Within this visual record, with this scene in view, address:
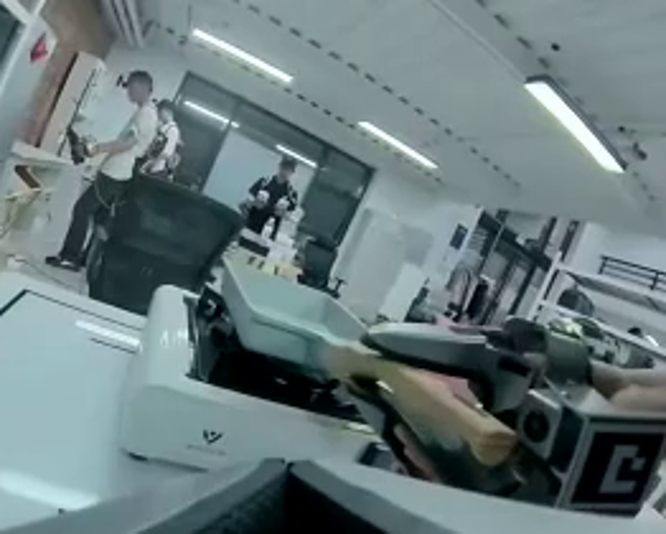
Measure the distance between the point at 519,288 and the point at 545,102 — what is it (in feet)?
9.858

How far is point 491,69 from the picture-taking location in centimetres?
287.5

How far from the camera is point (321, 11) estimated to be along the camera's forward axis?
301.4 centimetres

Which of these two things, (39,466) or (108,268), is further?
(108,268)

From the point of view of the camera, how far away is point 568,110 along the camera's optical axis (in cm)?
227.4

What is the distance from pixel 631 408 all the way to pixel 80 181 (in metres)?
4.494

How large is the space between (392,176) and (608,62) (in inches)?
108.11

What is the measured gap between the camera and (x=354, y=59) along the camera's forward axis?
3665mm

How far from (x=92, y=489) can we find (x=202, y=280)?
4.853 feet

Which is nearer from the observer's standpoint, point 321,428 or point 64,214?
point 321,428

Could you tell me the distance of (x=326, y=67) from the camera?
3933mm

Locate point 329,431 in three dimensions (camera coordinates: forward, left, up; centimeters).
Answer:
(29.8, 0.1, -13.3)

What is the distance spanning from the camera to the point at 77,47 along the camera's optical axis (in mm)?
3214

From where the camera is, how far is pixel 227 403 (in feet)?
0.858

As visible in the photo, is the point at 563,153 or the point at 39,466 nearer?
the point at 39,466

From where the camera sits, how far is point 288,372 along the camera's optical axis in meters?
0.347

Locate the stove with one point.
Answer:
(202, 410)

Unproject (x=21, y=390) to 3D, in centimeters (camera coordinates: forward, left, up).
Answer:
(24.6, 25.3, -10.1)
